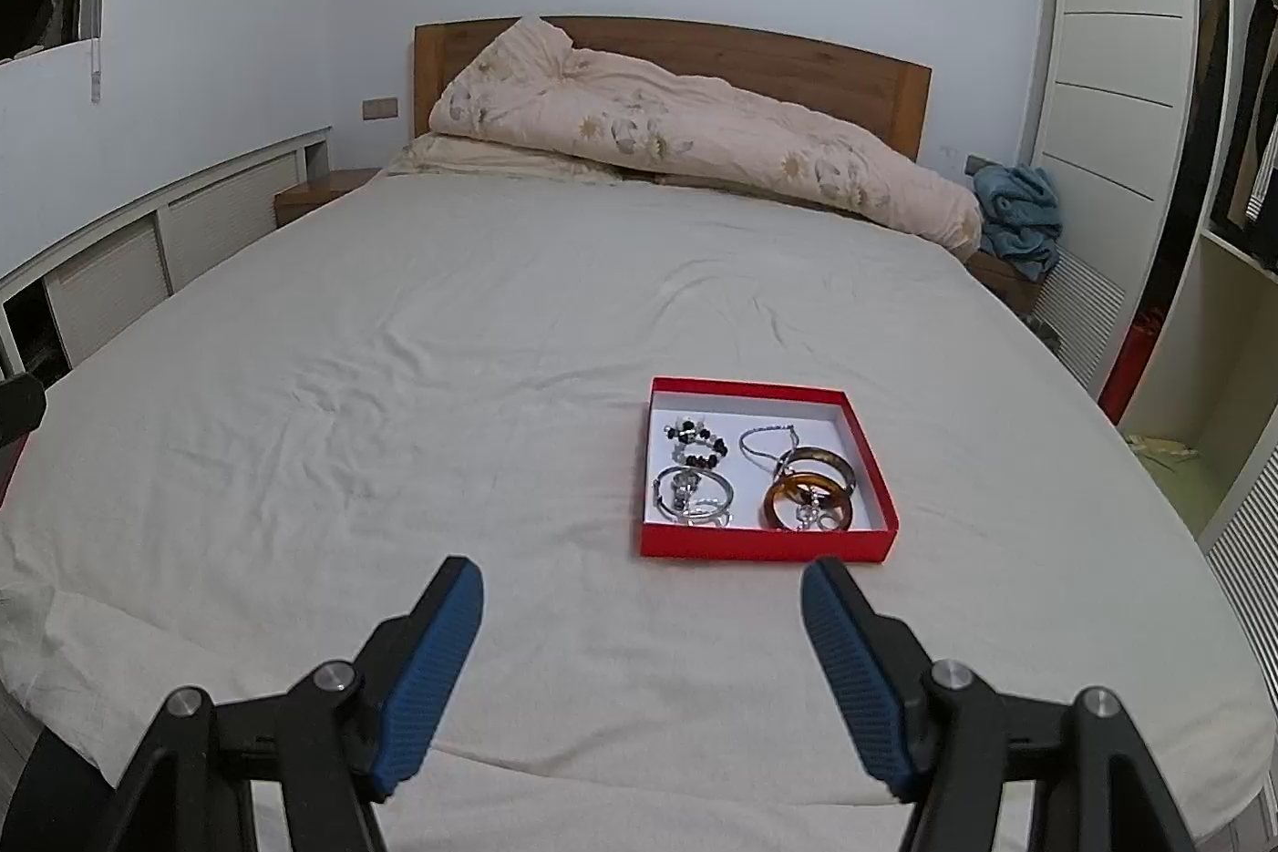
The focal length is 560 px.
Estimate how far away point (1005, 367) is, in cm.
76.9
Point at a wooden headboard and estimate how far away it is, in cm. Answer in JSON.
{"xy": [743, 48], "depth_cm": 156.3}
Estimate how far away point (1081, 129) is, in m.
1.251
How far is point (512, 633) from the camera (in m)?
0.354
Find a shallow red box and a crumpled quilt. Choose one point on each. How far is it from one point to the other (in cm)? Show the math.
Shallow red box: pixel (766, 542), depth ≈ 40.9 cm
Crumpled quilt: pixel (688, 139), depth ≈ 137.4 cm
Difference across the image ≈ 83.4 cm
Depth difference = 137.4 − 40.9 = 96.5 cm
Distance = √(difference across the image² + depth difference²) = √(83.4² + 96.5²) = 127.5 cm
